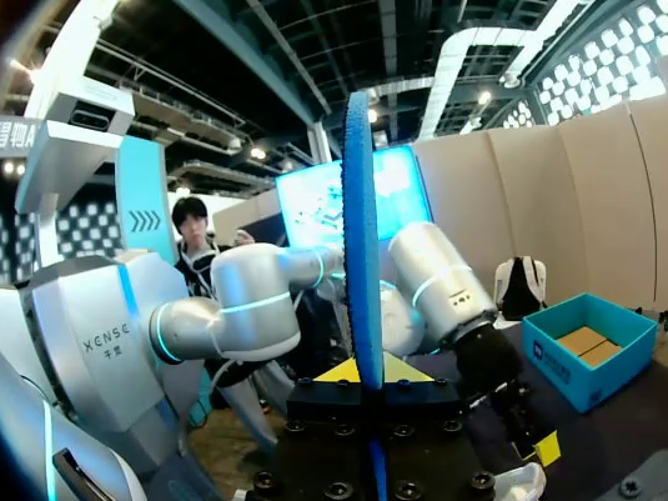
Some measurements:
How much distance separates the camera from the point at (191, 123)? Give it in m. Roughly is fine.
4.37 meters.
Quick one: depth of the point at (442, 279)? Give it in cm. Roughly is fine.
31 centimeters.
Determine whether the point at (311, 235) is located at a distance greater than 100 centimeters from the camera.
Yes.
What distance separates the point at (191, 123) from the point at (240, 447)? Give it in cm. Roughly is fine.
543 centimeters.
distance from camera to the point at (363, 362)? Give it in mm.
80 millimeters.
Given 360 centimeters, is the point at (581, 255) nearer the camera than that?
Yes.
